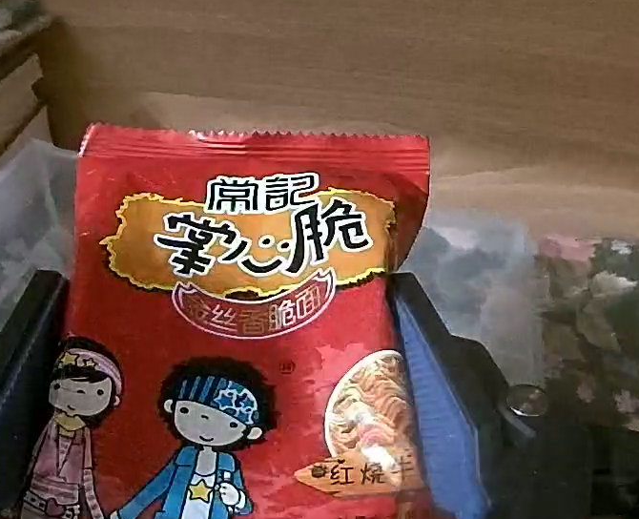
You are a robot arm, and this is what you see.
Q: Which one is more distant from the lens: the surface at (142, 487) or the surface at (589, 176)?
A: the surface at (589, 176)
Q: How far is the surface at (347, 470) from where the picture was taken?
A: around 9.1 centimeters
Q: Estimate the camera's range to the surface at (371, 419).
A: around 9.6 centimeters
